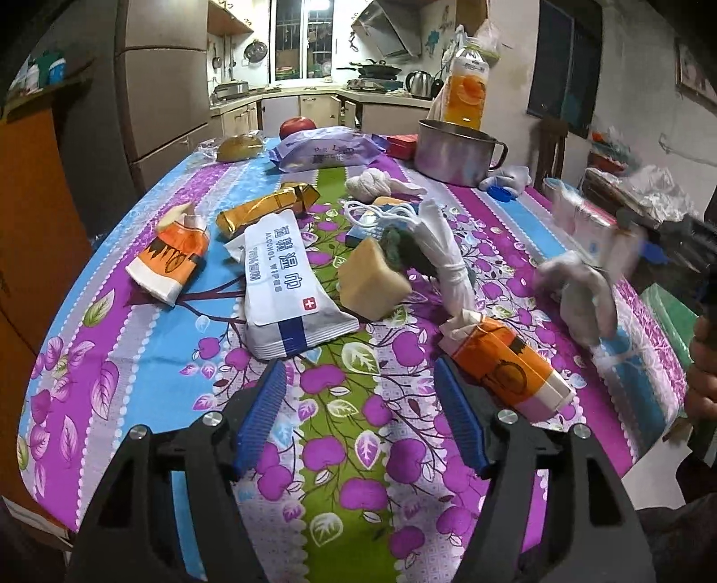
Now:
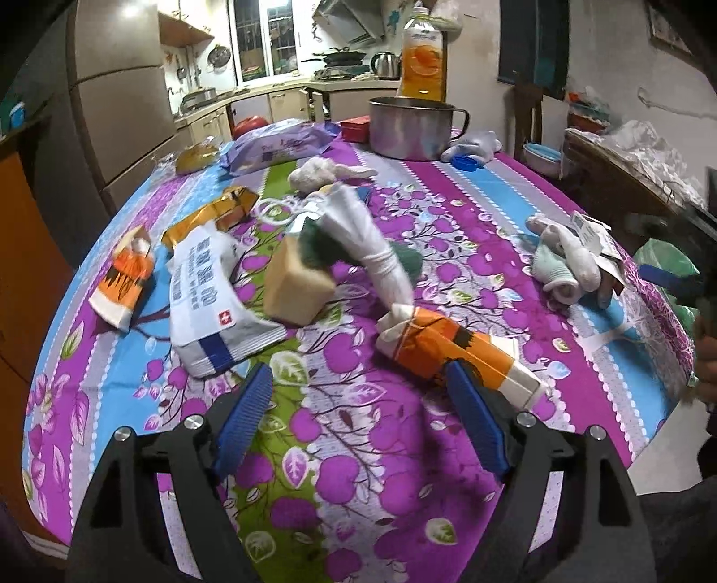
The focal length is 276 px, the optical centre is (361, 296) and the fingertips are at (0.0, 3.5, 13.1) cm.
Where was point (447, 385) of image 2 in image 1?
[495, 384]
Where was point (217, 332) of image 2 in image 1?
[299, 317]
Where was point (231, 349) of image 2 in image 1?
[307, 335]
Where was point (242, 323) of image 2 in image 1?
[324, 311]
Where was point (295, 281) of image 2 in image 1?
[382, 279]
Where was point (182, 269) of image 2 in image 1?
[258, 251]
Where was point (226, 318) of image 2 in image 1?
[311, 304]
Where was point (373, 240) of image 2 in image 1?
[454, 252]
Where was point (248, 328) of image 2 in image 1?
[328, 317]
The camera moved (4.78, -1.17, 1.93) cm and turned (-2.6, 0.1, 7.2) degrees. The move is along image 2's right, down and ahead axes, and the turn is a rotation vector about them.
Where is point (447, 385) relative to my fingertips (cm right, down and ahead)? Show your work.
In image 1: (495, 384)
Lens distortion: too large to triangulate
Depth by eye ≈ 11.9 cm
Right of the camera ≈ 4.0 cm
Down from the camera ≈ 4.1 cm
Offset = (right, down, depth) − fingertips = (4.0, 4.1, 11.9) − (0.0, 3.5, 13.1) = (4.0, 0.6, -1.2) cm
If I closed now, would that point be between the fingertips? maybe
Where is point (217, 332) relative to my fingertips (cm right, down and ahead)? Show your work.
In image 1: (299, 317)
Lens distortion: too large to triangulate
Depth by eye ≈ 14.4 cm
Right of the camera ≈ -8.4 cm
Down from the camera ≈ 2.1 cm
Offset = (right, down, depth) − fingertips = (-8.4, 2.1, 14.4) − (0.0, 3.5, 13.1) = (-8.4, -1.4, 1.3) cm
If I closed now, would that point be between the fingertips? no
